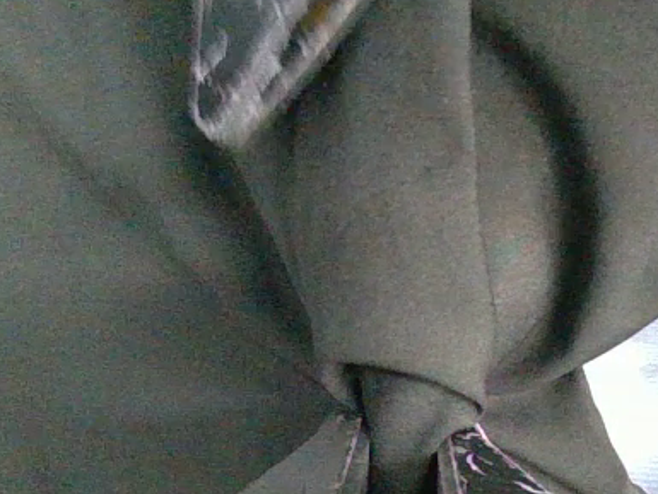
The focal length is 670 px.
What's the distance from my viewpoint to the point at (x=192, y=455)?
approx. 15.5 centimeters
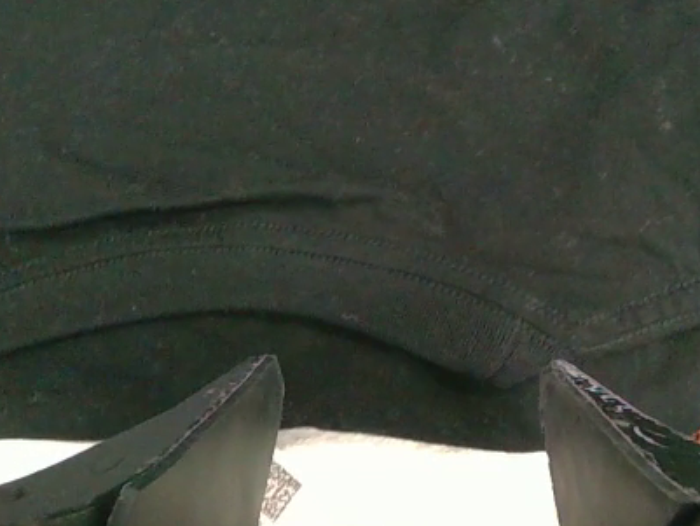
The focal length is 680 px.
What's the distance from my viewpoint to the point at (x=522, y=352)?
approx. 17.0 centimeters
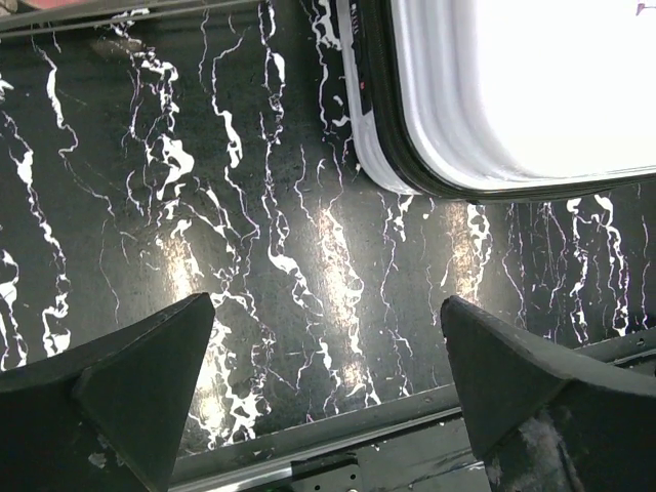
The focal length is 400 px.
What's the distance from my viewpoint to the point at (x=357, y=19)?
approx. 29.7 centimeters
